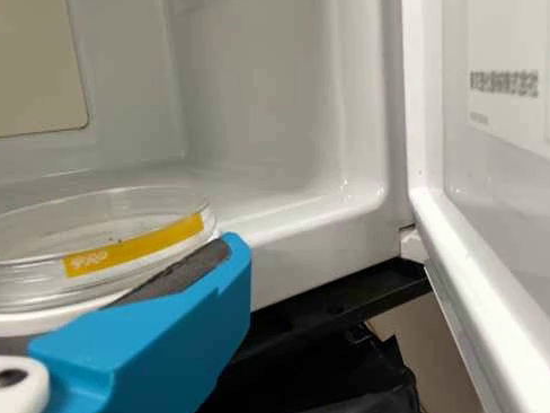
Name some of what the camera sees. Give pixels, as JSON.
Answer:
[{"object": "petri dish", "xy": [136, 251]}]

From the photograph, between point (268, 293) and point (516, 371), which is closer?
point (516, 371)

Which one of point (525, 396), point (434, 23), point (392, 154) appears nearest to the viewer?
point (525, 396)

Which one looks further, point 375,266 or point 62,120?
point 62,120

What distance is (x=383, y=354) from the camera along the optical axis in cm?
24.0

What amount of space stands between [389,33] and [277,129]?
108mm

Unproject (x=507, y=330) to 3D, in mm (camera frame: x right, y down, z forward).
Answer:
(54, 28, 116)

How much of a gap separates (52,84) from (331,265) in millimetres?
275

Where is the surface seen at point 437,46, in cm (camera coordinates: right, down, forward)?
(6.6, -6.4, 20.2)

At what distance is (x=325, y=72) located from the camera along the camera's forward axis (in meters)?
0.271

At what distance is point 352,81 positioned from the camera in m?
0.254

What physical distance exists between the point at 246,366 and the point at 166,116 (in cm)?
27.8

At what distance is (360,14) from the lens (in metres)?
0.239

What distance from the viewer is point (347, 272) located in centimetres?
24.2

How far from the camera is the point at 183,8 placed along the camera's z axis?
40.7cm

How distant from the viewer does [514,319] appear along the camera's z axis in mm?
119

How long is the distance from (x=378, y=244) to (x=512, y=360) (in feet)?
0.463

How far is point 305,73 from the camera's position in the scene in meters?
0.287
